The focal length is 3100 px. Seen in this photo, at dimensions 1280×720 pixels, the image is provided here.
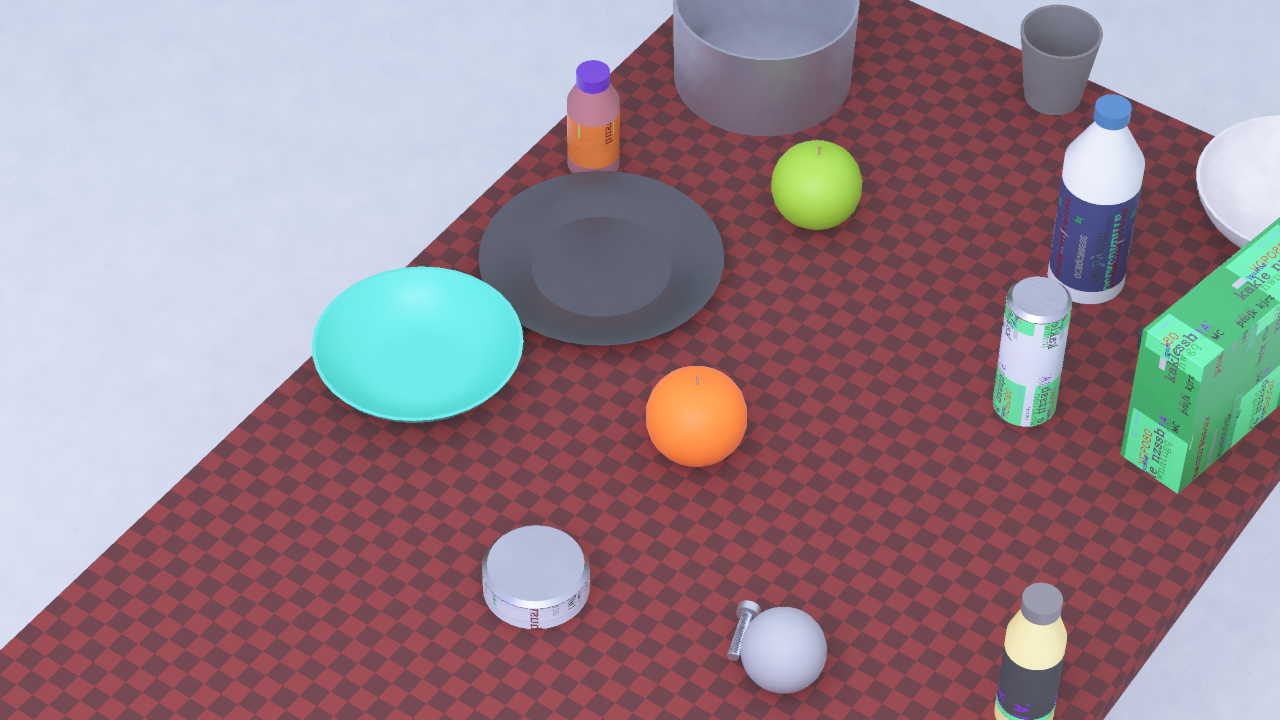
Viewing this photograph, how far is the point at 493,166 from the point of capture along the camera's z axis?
156.22 inches

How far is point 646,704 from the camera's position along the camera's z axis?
239.9 centimetres

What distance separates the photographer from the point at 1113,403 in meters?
2.616

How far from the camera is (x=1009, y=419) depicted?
2591 mm

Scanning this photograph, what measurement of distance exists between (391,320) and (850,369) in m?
0.395

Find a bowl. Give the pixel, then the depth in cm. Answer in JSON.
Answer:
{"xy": [417, 344], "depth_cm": 265.1}

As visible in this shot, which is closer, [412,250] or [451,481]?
[451,481]

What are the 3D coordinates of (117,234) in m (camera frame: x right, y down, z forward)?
(-0.653, -0.157, 3.879)

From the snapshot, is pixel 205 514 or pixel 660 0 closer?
pixel 205 514

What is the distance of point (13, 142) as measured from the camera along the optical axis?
3992 mm

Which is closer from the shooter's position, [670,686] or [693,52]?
[670,686]

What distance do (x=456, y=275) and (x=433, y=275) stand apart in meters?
0.020

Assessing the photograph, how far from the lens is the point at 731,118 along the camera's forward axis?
2.828 meters

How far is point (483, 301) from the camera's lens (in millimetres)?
2655

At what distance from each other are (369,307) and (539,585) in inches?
13.82

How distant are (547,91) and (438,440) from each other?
1.541 m

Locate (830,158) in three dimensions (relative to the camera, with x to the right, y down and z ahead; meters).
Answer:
(0.167, -0.176, 2.711)

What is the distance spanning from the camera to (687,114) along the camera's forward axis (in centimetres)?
285.6
